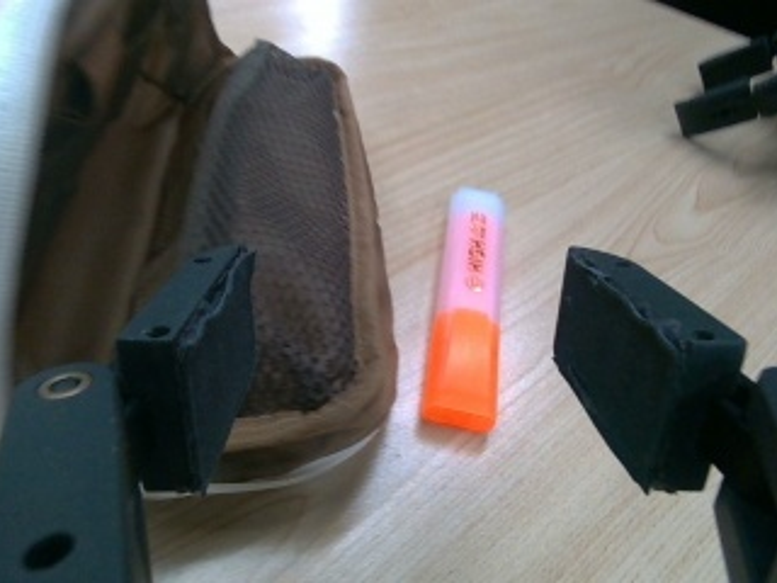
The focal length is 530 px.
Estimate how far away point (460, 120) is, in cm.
31.8
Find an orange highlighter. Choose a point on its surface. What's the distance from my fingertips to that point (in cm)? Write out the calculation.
Where the fingertips would meet: pixel (421, 301), depth ~ 11.2 cm
Orange highlighter: pixel (462, 389), depth ~ 17.5 cm
Ahead = object depth - fingertip depth = 17.5 - 11.2 = 6.3 cm
Right of the fingertips ~ 1.9 cm
Down from the fingertips ~ 3.1 cm
Total distance = sqrt(ahead**2 + right**2 + down**2) = sqrt(6.3**2 + 1.9**2 + 3.1**2) = 7.3 cm
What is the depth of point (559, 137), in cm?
31.7
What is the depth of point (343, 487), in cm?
16.2
